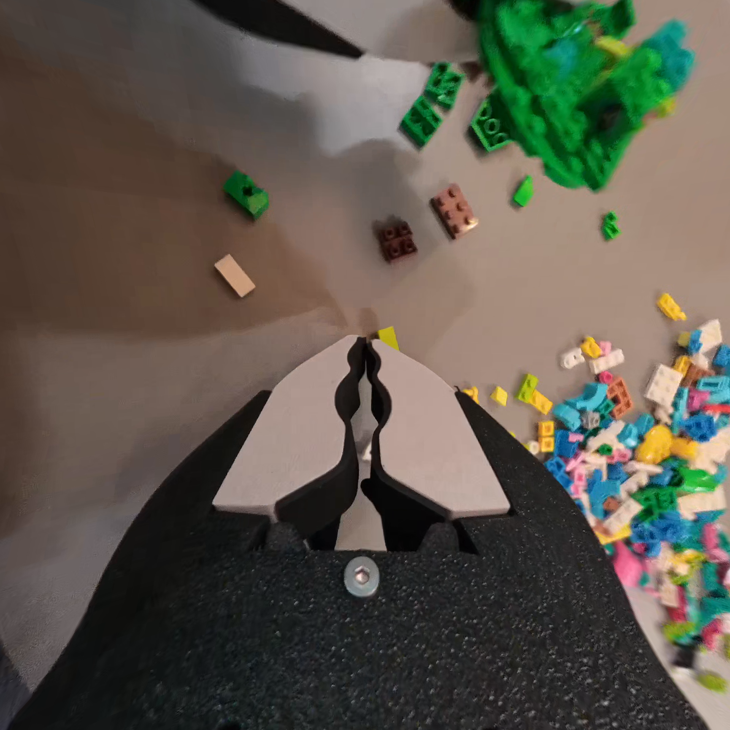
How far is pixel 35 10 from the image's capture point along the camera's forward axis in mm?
112

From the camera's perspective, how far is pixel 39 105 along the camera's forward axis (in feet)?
0.38

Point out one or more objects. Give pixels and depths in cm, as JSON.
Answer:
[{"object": "green brick", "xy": [246, 194], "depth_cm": 13.4}, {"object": "tan tile", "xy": [235, 275], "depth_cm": 13.3}]

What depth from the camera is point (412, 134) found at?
15.0 centimetres

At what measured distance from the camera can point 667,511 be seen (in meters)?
0.20

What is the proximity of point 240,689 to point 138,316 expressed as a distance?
136 millimetres

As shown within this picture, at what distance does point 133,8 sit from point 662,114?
0.645 ft

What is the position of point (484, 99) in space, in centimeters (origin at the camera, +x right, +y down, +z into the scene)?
(6.2, -13.8, 15.9)

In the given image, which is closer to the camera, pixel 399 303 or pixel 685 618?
pixel 399 303

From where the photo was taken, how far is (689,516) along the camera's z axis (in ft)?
0.70

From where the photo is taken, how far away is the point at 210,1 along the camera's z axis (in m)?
0.09

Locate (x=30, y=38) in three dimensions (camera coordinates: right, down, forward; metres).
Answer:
(-0.123, -0.119, 0.112)

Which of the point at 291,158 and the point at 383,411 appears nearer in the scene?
the point at 383,411

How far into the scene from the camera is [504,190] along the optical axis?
170 mm

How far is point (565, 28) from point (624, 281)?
0.16 meters

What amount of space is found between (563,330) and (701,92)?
0.19 meters

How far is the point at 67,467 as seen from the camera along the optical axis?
0.13 meters

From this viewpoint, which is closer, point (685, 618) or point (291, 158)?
point (291, 158)
